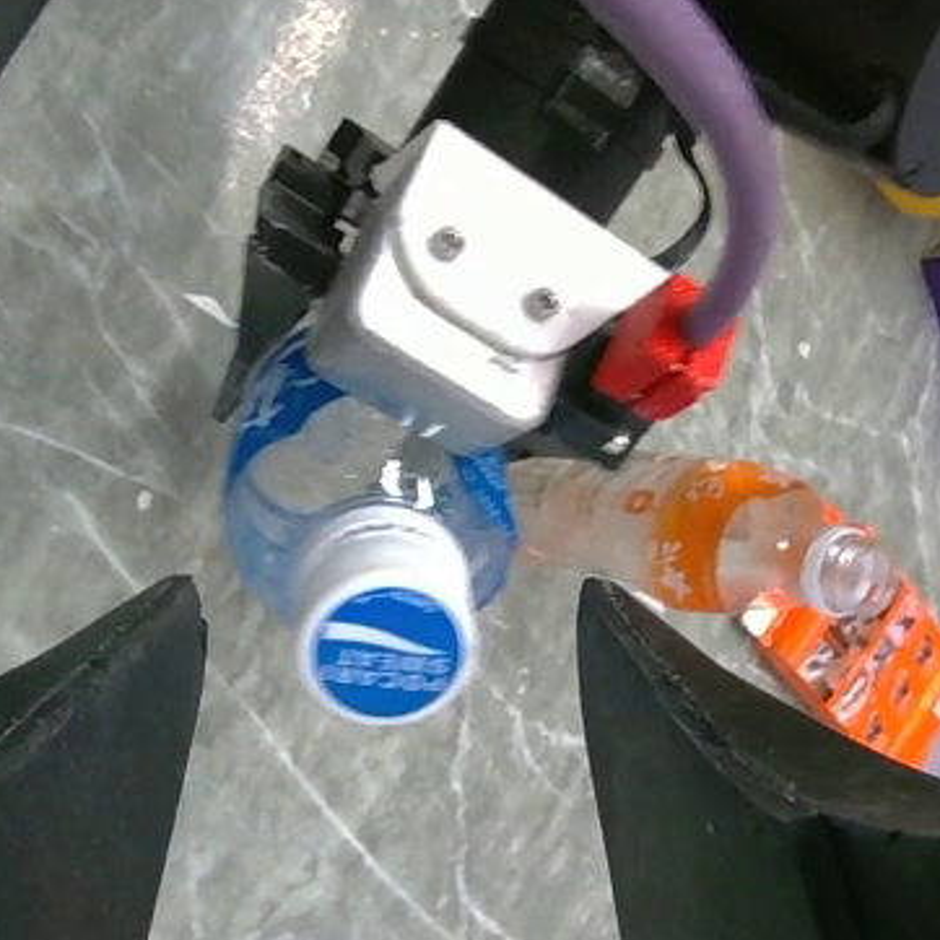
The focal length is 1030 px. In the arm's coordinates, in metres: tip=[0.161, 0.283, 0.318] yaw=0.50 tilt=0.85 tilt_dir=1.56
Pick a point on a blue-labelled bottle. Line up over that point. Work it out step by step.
Blue-labelled bottle: at (377, 541)
Going straight down, the gripper lands at: (339, 578)
Offset right in the picture ≈ 0.009 m
Offset up in the picture ≈ 0.004 m
Picture right, in the arm's axes = (cos(yaw), sin(yaw)) = (cos(0.50), sin(0.50)) = (0.878, 0.479)
Picture up, in the arm's axes = (-sin(yaw), cos(yaw)) = (-0.479, 0.878)
Move = offset right × picture right + offset up × picture up = 0.009 × (0.878, 0.479) + 0.004 × (-0.479, 0.878) = (0.006, 0.008) m
Target = tip + move = (0.161, 0.283) + (0.006, 0.008) = (0.167, 0.291) m
Length of the move = √(0.006² + 0.008²) = 0.010 m
Lined up already (within 0.02 m)? 0.010 < 0.02, so yes
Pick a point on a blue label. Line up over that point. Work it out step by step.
Blue label: at (388, 650)
Going straight down, the gripper lands at: (339, 578)
Offset right in the picture ≈ 0.007 m
Offset up in the picture ≈ -0.012 m
Picture right, in the arm's axes = (cos(yaw), sin(yaw)) = (cos(0.50), sin(0.50)) = (0.878, 0.479)
Picture up, in the arm's axes = (-sin(yaw), cos(yaw)) = (-0.479, 0.878)
Move = offset right × picture right + offset up × picture up = 0.007 × (0.878, 0.479) + (-0.012) × (-0.479, 0.878) = (0.012, -0.007) m
Target = tip + move = (0.161, 0.283) + (0.012, -0.007) = (0.173, 0.276) m
Length of the move = √(0.012² + (-0.007)²) = 0.014 m
Lined up already (within 0.02 m)? 0.014 < 0.02, so yes
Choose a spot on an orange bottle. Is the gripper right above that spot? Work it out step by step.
Orange bottle: at (694, 533)
Going straight down, the gripper lands at: (339, 578)
Offset right in the picture ≈ 0.190 m
Offset up in the picture ≈ -0.036 m (as if seen from straight overhead; perspective puts the point's pixel above the landing spot)
Picture right, in the arm's axes = (cos(yaw), sin(yaw)) = (cos(0.50), sin(0.50)) = (0.878, 0.479)
Picture up, in the arm's axes = (-sin(yaw), cos(yaw)) = (-0.479, 0.878)
Move = offset right × picture right + offset up × picture up = 0.190 × (0.878, 0.479) + (-0.036) × (-0.479, 0.878) = (0.184, 0.059) m
Target = tip + move = (0.161, 0.283) + (0.184, 0.059) = (0.345, 0.342) m
Length of the move = √(0.184² + 0.059²) = 0.193 m
Lined up (within 0.02 m)? 0.193 ≥ 0.02, so no
